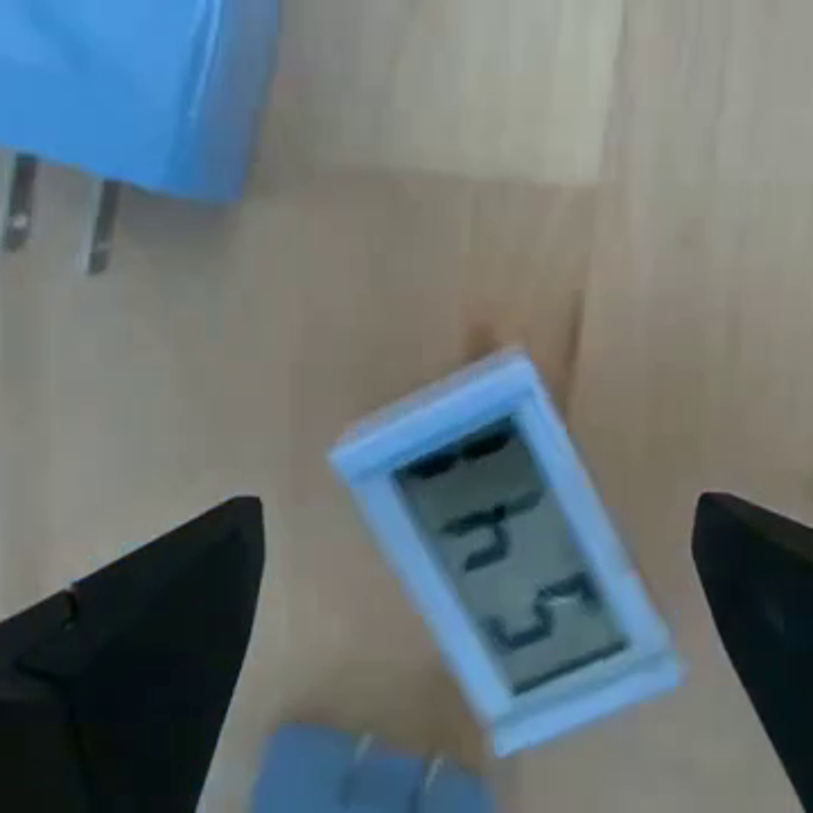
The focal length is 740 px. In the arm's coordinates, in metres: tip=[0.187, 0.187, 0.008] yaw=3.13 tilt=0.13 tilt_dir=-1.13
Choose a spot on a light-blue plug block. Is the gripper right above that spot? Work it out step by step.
Light-blue plug block: at (114, 86)
Where the gripper would land: (488, 503)
Gap right in the picture ≈ -0.049 m
Gap up in the picture ≈ 0.059 m
Picture right, in the arm's axes = (cos(yaw), sin(yaw)) = (cos(3.13), sin(3.13)) = (-1.000, 0.012)
Picture up, in the arm's axes = (-sin(yaw), cos(yaw)) = (-0.012, -1.000)
Move = gap right × picture right + gap up × picture up = -0.049 × (-1.000, 0.012) + 0.059 × (-0.012, -1.000) = (0.048, -0.060) m
Goal = tip + move = (0.187, 0.187) + (0.048, -0.060) = (0.235, 0.127) m
Distance to move = √(0.048² + (-0.060)²) = 0.077 m
Lined up (within 0.02 m)? 0.077 ≥ 0.02, so no
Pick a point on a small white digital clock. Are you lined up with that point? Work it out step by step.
Small white digital clock: at (459, 466)
Where the gripper would land: (488, 503)
Gap right in the picture ≈ -0.005 m
Gap up in the picture ≈ 0.006 m
Picture right, in the arm's axes = (cos(yaw), sin(yaw)) = (cos(3.13), sin(3.13)) = (-1.000, 0.012)
Picture up, in the arm's axes = (-sin(yaw), cos(yaw)) = (-0.012, -1.000)
Move = gap right × picture right + gap up × picture up = -0.005 × (-1.000, 0.012) + 0.006 × (-0.012, -1.000) = (0.005, -0.006) m
Goal = tip + move = (0.187, 0.187) + (0.005, -0.006) = (0.192, 0.181) m
Distance to move = √(0.005² + (-0.006)²) = 0.008 m
Lined up (within 0.02 m)? 0.008 < 0.02, so yes
